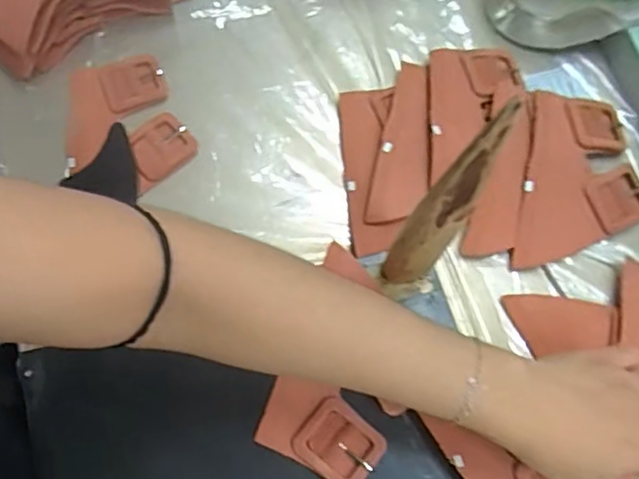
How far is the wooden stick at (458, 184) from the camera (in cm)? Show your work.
Edges: (522, 99), (385, 291)
Physical size: about 14.0 cm
Apparent size = sqrt((522 - 385)^2 + (291 - 99)^2) = 236 px
Focal length: about 620 px
Distance = focal length * physical size / apparent size = 620 * 14.0 / 236 = 36.8 cm
